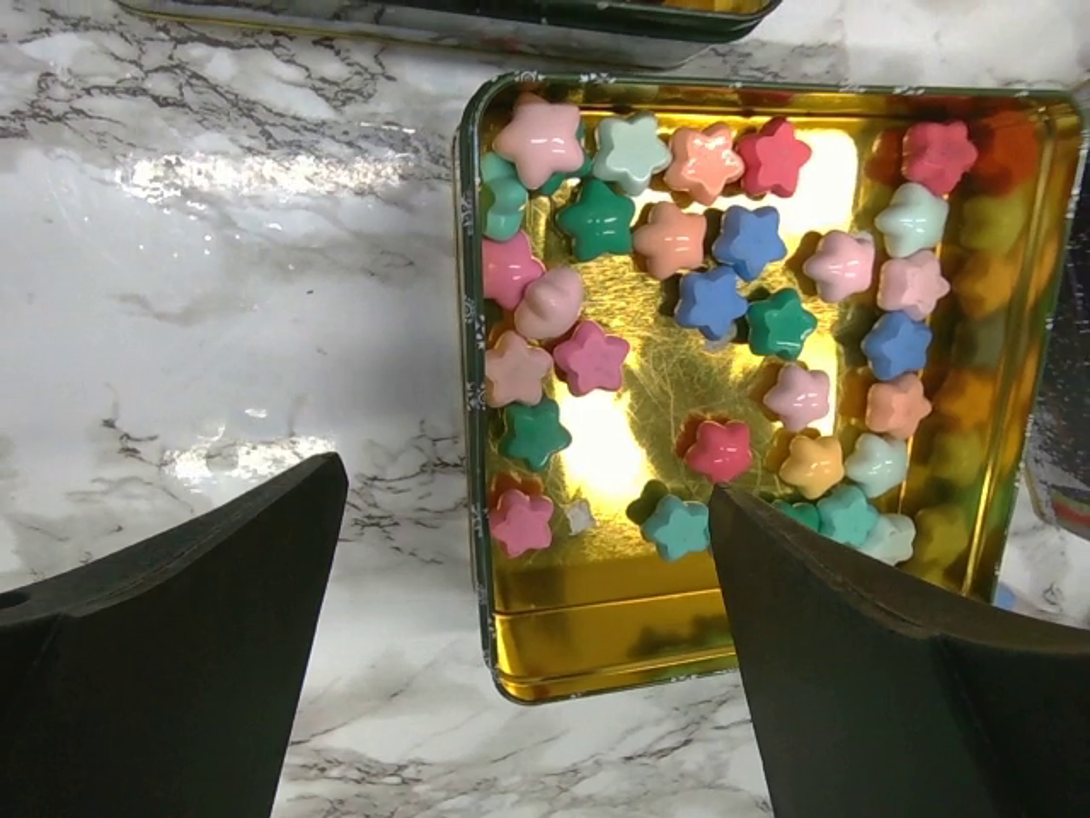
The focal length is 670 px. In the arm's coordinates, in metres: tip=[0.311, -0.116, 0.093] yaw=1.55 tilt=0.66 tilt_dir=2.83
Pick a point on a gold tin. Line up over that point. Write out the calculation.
Gold tin: pixel (588, 614)
Where the gripper would land: (483, 427)
Gap right in the image ≈ 0.037 m
Gap up in the image ≈ -0.073 m
Image right, in the arm's axes = (cos(yaw), sin(yaw)) = (cos(1.55), sin(1.55)) = (0.021, 1.000)
Image up, in the arm's axes = (-sin(yaw), cos(yaw)) = (-1.000, 0.021)
Move = gap right * image right + gap up * image up = 0.037 * (0.021, 1.000) + (-0.073) * (-1.000, 0.021) = (0.074, 0.035) m
Goal = tip + move = (0.311, -0.116) + (0.074, 0.035) = (0.385, -0.081) m
Length of the move = sqrt(0.074^2 + 0.035^2) = 0.082 m
Lined up before moving (within 0.02 m)? 0.082 >= 0.02, so no
